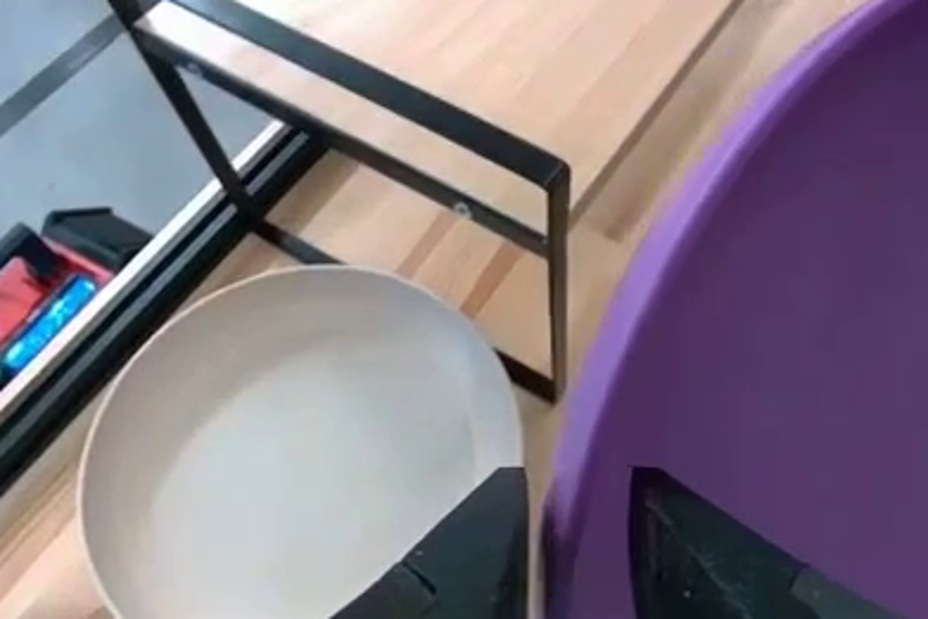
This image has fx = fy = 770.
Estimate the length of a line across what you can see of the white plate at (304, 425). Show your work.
Physical span ≈ 19.7 cm
Edge pixels: (103, 589), (449, 308)
Span in pixels = √((449 - 103)² + (589 - 308)²) = 446 px
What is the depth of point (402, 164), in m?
0.27
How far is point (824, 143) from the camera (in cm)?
12.4
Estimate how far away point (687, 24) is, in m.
0.30
